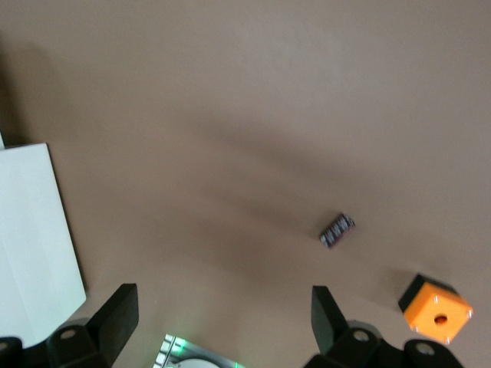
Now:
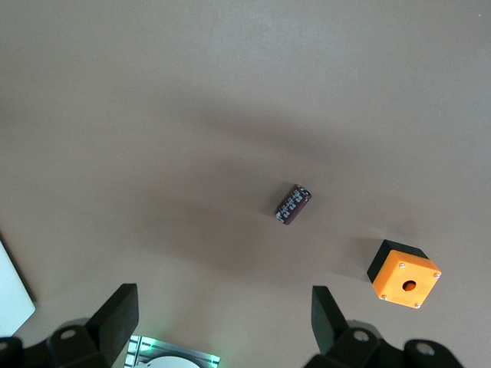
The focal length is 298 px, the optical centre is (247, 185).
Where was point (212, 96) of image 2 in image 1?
[278, 127]
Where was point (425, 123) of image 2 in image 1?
[468, 171]
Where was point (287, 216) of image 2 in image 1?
[332, 241]
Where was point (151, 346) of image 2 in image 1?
[181, 347]
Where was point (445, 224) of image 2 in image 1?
[479, 265]
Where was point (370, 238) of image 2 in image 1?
[405, 270]
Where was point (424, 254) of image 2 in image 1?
[456, 292]
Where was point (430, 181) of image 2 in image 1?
[468, 223]
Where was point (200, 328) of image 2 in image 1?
[232, 336]
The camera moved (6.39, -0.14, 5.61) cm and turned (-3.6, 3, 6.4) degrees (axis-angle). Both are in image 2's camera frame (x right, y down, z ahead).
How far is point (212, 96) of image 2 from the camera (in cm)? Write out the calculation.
Same point in image 1: (278, 127)
Lens distortion: small
Corrected for the turn = (278, 127) rotated by (3.6, -3, -6.4) degrees = (255, 105)
Parallax in x = 255 - 212 = 43 px
Pixels from centre = 255 - 247 = 8 px
Depth = (focal length · move right - pixels from centre · move ahead) / parallax = (298 · 6.39 - 8 · 5.61) / 43 = (1904.22 - 44.88) / 43 = 1859.34 / 43 = 43.2 cm
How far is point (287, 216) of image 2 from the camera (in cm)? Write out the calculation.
Same point in image 1: (332, 241)
Lens distortion: small
Corrected for the turn = (332, 241) rotated by (3.6, -3, -6.4) degrees = (319, 213)
Parallax in x = 319 - 287 = 32 px
Pixels from centre = 319 - 247 = 72 px
Depth = (focal length · move right - pixels from centre · move ahead) / parallax = (298 · 6.39 - 72 · 5.61) / 32 = (1904.22 - 403.92) / 32 = 1500.3 / 32 = 46.9 cm
